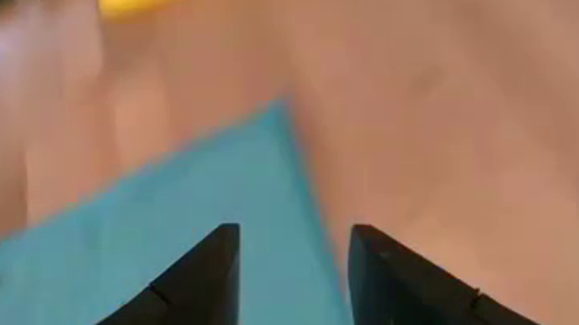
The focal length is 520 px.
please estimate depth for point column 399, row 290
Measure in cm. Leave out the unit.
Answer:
7.8
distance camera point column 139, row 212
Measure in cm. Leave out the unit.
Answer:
34.0
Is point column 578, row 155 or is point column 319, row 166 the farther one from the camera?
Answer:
point column 319, row 166
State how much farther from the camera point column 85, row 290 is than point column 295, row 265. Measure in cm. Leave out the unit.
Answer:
4.9
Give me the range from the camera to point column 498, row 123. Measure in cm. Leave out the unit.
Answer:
27.2
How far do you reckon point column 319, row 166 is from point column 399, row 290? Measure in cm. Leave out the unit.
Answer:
22.4
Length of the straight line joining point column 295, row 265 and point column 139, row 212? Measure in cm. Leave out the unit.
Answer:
12.0
